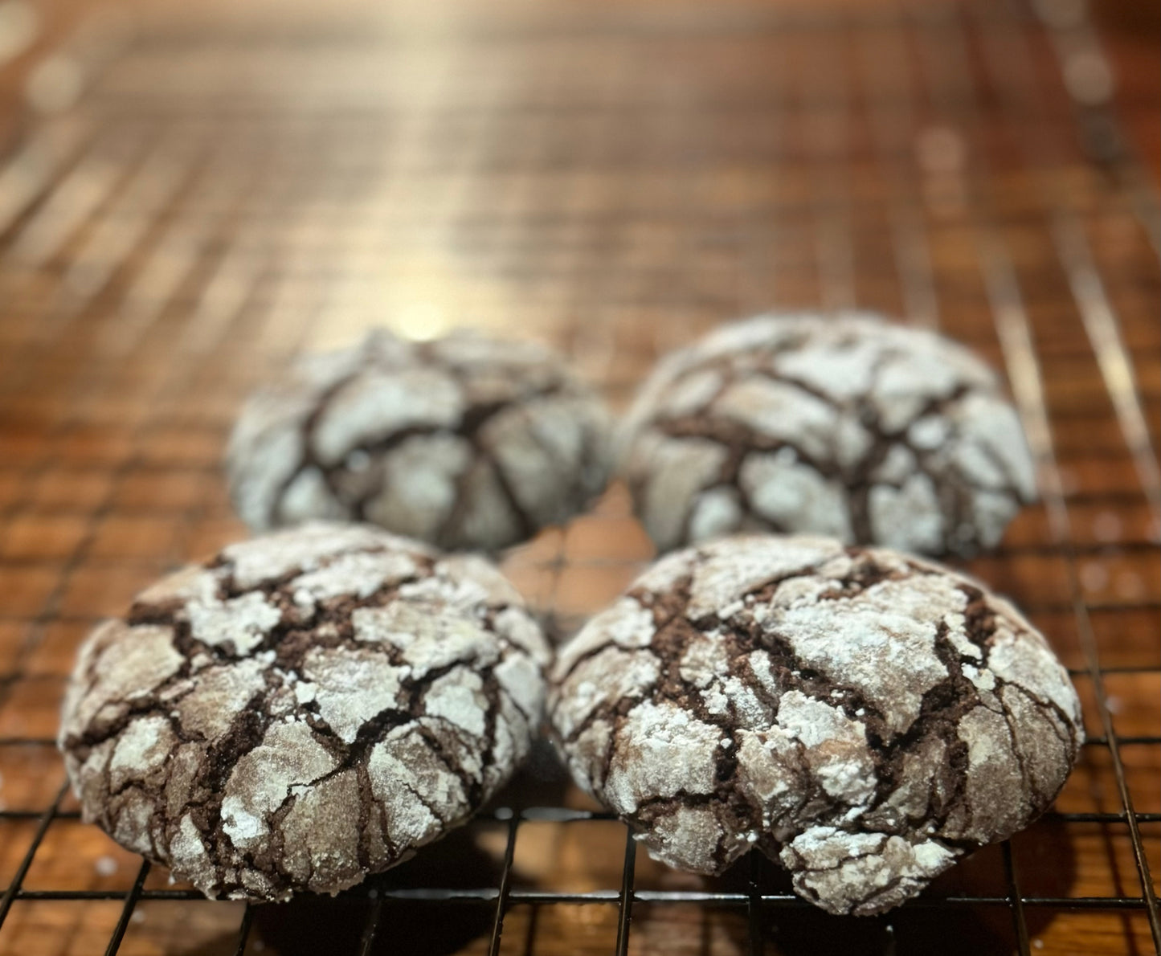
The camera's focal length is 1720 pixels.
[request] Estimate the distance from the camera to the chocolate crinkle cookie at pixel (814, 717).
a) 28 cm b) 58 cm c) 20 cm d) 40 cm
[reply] c) 20 cm
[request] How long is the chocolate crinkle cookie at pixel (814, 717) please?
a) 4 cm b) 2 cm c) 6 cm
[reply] c) 6 cm
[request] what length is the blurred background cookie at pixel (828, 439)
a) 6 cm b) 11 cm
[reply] a) 6 cm
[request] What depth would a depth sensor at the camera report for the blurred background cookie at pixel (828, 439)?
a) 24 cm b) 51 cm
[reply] a) 24 cm
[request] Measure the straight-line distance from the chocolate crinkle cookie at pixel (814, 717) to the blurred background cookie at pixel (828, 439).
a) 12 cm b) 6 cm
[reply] b) 6 cm
